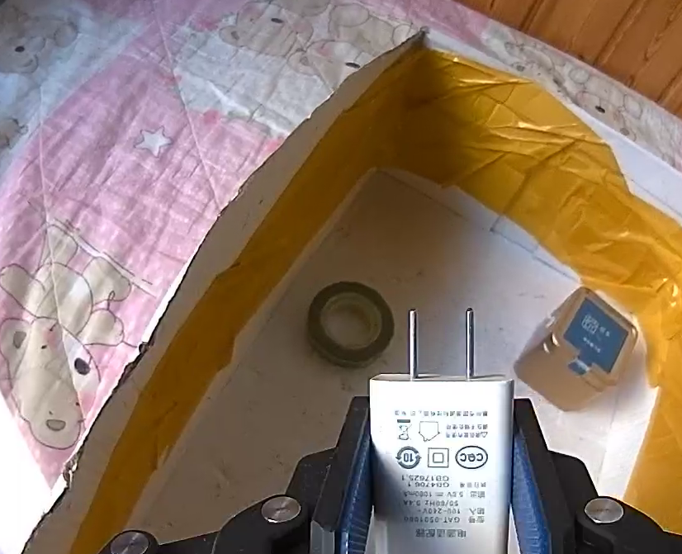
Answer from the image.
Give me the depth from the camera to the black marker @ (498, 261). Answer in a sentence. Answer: I can't find the black marker in this picture.
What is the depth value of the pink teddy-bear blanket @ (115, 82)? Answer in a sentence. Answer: Seen from the camera, the pink teddy-bear blanket @ (115, 82) lies at a depth of 0.354 m.
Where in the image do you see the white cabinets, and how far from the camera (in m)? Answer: I don't see any white cabinets in this image.
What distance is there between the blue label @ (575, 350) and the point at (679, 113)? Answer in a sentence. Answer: The distance of the blue label @ (575, 350) from the point at (679, 113) is about 0.422 m.
